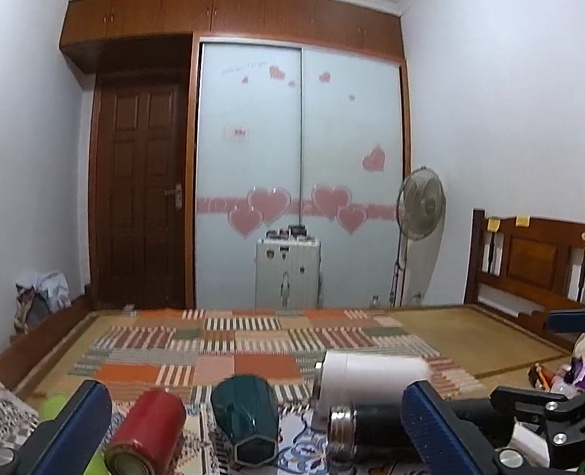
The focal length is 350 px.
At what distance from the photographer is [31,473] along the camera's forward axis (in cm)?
4.7

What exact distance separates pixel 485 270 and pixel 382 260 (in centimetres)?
91.9

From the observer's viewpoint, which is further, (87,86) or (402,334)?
(87,86)

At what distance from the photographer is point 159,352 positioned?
971 millimetres

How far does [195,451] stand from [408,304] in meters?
2.363

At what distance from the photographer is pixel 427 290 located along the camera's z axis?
2.221m

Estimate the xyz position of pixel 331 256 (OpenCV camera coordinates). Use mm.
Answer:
(272, 126, 2412)

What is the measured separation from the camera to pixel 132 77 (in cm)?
259.0

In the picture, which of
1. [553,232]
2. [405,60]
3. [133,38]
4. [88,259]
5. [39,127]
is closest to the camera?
[553,232]

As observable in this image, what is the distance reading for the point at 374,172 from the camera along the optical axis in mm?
2434

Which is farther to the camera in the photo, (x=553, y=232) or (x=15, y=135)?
(x=15, y=135)

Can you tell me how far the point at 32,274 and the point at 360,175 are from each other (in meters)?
2.307

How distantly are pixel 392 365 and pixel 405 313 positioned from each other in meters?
1.254

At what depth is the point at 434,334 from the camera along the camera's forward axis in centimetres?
126.1

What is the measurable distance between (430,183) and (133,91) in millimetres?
2439

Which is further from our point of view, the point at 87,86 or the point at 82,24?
the point at 87,86

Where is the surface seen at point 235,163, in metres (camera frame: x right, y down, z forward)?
(-0.365, -0.492, 2.251)

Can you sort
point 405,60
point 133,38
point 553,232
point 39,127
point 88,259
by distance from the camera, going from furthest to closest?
point 88,259 → point 405,60 → point 133,38 → point 39,127 → point 553,232

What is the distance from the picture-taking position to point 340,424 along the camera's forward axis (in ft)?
0.966

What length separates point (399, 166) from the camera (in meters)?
2.472

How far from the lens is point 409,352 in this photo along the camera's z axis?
1.070 m

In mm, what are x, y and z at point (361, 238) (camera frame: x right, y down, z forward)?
(491, 1, 2449)

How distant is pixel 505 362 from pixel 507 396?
105.7cm
